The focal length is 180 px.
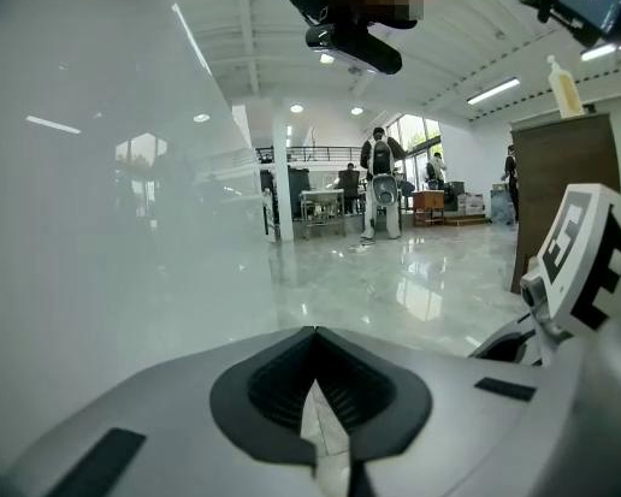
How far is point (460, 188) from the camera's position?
13.282 feet

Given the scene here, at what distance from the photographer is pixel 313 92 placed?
2.721 m

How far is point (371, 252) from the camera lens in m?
1.749

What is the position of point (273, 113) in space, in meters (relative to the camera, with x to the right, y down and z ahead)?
(-0.656, -2.373, 2.692)

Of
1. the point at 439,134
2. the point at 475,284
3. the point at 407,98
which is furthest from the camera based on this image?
the point at 439,134

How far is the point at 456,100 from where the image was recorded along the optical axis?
2.661 m

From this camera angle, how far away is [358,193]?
3.560 meters

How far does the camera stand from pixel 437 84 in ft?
7.529

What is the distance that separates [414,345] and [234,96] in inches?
156.62

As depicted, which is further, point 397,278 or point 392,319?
point 397,278

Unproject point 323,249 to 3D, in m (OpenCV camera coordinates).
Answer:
(0.142, 0.015, 2.030)

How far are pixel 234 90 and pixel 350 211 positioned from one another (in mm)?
3304

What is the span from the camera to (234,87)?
2424 millimetres

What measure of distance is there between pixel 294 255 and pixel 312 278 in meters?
0.713

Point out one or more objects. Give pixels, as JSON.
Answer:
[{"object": "brown cabinet", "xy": [556, 193]}]

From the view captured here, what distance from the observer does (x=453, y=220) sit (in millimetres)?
3294

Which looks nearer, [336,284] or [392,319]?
[392,319]

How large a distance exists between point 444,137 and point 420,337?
679.6 cm
